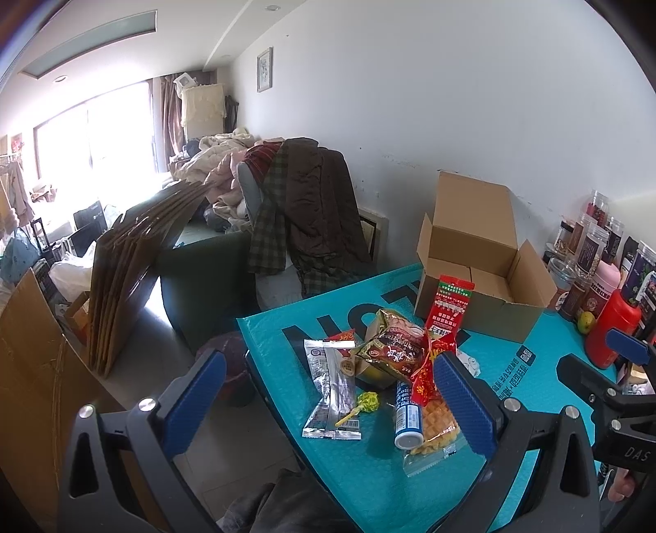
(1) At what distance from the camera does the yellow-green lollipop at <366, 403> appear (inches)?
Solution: From the look of it, the yellow-green lollipop at <366, 403> is 10.5 inches from the camera.
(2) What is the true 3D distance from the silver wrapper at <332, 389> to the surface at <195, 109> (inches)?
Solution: As the crow flies, the silver wrapper at <332, 389> to the surface at <195, 109> is 119.5 inches.
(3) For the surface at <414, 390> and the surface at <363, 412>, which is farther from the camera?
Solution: Measured from the camera, the farther of the surface at <414, 390> and the surface at <363, 412> is the surface at <363, 412>.
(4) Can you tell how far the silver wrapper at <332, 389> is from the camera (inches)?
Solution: The distance between the lens and the silver wrapper at <332, 389> is 10.5 inches.
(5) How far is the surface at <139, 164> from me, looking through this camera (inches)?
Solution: In this image, the depth of the surface at <139, 164> is roughly 97.3 inches.
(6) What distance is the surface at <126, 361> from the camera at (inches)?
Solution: From the lens, the surface at <126, 361> is about 40.0 inches away.
